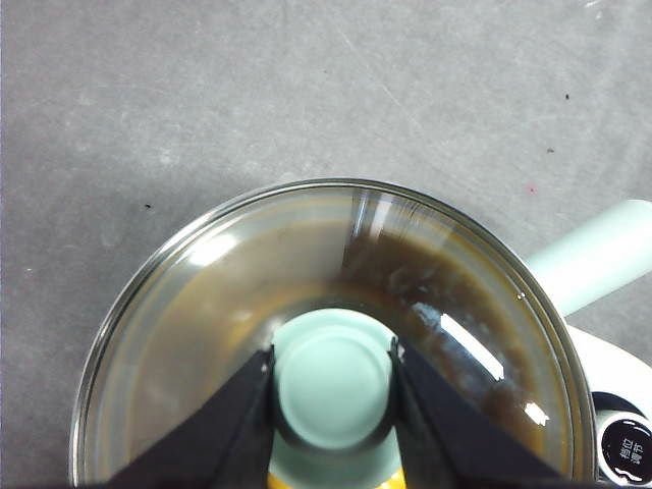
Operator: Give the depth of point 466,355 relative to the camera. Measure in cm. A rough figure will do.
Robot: From the viewpoint of this photo, point 466,355 is 15 cm away.
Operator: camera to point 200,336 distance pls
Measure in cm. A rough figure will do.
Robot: Measured from the camera, point 200,336 is 15 cm away.
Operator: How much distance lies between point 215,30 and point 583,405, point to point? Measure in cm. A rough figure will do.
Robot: Measured in 3D, the distance from point 215,30 to point 583,405 is 37 cm.
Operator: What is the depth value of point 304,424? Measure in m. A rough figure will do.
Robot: Along the camera's viewing axis, point 304,424 is 0.10 m out.
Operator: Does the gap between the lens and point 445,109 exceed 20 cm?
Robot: Yep.
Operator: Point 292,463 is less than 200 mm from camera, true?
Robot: Yep.
